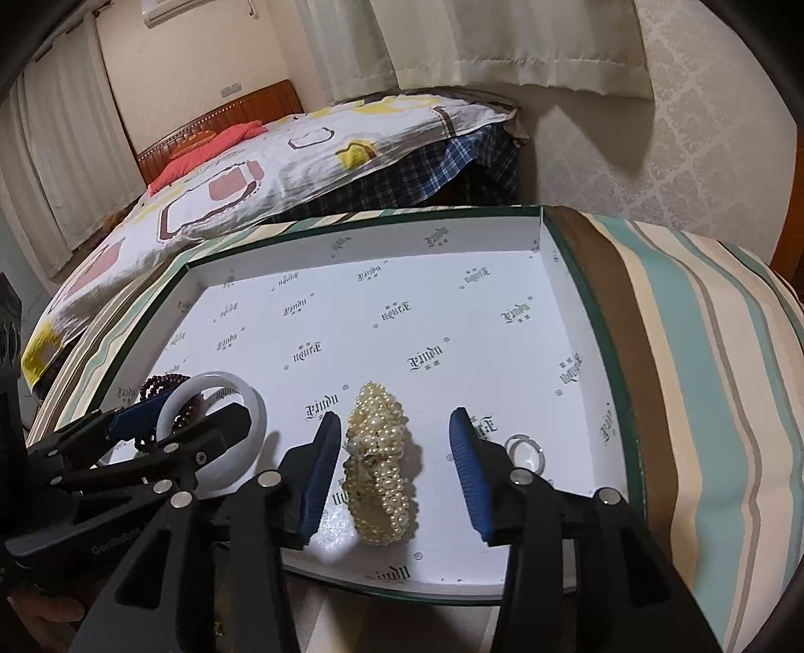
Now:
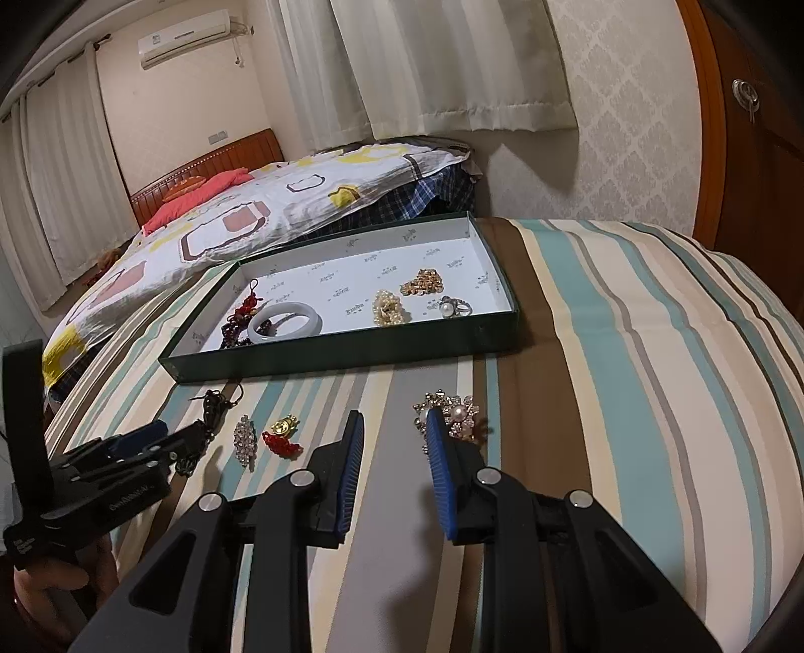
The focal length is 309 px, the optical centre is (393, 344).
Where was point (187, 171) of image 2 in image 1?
[198, 126]
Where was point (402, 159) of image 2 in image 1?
[432, 112]
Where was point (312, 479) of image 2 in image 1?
on the gripper
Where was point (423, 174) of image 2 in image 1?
[458, 131]
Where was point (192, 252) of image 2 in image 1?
[169, 229]
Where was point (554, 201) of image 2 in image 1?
[615, 182]
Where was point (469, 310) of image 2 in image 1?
[540, 466]
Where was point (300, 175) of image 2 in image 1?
[308, 128]
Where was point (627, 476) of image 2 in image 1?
out of view
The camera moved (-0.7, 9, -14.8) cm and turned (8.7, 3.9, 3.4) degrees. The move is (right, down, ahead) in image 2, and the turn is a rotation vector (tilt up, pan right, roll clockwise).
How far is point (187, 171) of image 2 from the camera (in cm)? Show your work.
Same point in image 1: (198, 126)
Lens distortion: too large to triangulate
Depth by eye: about 184.4 cm
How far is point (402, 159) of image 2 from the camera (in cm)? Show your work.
Same point in image 1: (432, 112)
Lens distortion: too large to triangulate
Depth by eye: about 80.2 cm
